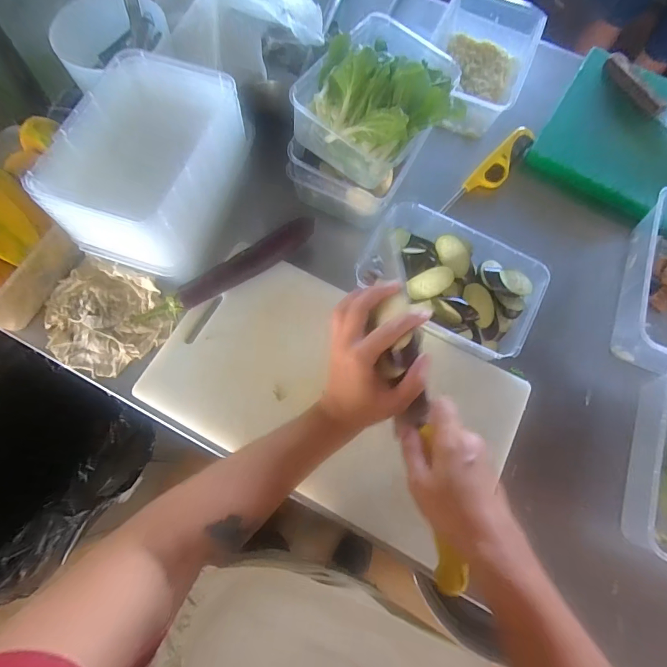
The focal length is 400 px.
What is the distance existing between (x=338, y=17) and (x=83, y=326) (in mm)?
701

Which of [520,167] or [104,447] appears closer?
[520,167]

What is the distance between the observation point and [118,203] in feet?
1.721

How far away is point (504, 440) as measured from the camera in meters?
0.479

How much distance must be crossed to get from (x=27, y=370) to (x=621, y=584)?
1.062 m

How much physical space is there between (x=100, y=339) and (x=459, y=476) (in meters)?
0.454

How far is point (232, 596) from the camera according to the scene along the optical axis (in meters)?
0.224

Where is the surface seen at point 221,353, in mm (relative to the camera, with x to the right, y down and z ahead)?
(-141, 25, 501)

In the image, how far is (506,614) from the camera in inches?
10.95

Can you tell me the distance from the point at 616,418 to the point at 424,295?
294 millimetres

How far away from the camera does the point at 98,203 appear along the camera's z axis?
0.494 meters

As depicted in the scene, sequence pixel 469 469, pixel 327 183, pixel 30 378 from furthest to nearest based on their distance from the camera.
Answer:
pixel 30 378
pixel 327 183
pixel 469 469

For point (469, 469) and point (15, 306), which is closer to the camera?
point (469, 469)

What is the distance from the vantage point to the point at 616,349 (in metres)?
0.545

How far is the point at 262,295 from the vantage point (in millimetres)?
526

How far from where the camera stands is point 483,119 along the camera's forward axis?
2.068 feet

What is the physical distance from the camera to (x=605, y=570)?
1.482 feet

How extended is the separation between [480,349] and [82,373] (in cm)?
49.6

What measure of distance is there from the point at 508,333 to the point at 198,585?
1.481 feet

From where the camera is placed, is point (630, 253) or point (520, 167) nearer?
point (630, 253)

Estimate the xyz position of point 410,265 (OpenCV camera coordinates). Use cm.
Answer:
(10.7, -9.4, 54.6)

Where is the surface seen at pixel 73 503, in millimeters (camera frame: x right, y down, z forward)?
(-459, 299, 699)

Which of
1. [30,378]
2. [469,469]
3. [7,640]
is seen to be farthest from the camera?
[30,378]
